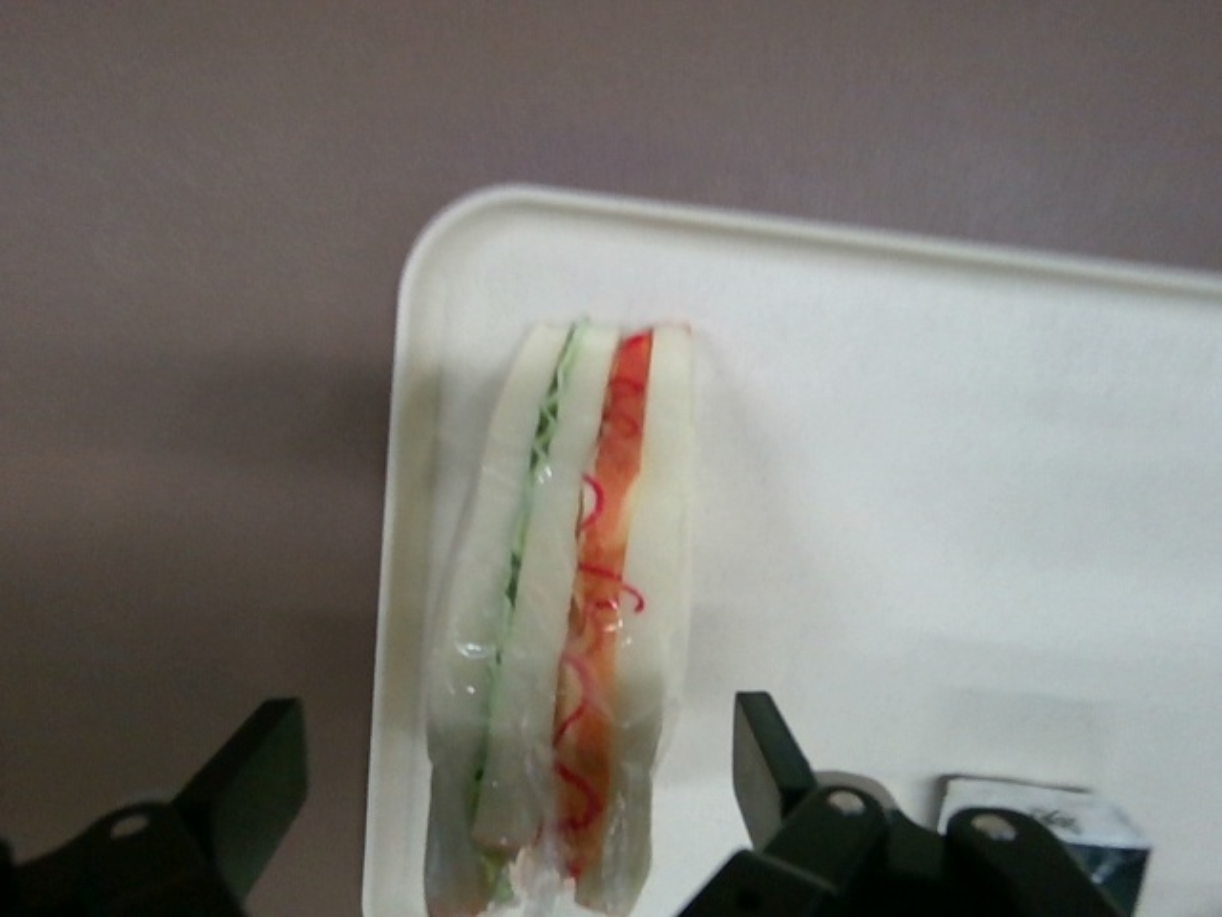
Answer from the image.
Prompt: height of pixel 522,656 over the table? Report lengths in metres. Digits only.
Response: 0.072

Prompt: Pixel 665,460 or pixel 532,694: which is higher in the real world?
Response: pixel 532,694

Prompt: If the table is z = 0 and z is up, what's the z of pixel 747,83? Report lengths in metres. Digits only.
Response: 0.000

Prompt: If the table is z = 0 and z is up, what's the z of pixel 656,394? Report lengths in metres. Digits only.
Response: 0.017

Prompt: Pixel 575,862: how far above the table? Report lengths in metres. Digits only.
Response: 0.082

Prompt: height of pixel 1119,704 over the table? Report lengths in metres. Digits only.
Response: 0.000

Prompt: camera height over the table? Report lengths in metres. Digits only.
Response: 0.227

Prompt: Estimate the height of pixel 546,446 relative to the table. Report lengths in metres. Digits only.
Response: 0.036

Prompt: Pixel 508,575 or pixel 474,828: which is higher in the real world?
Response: pixel 474,828

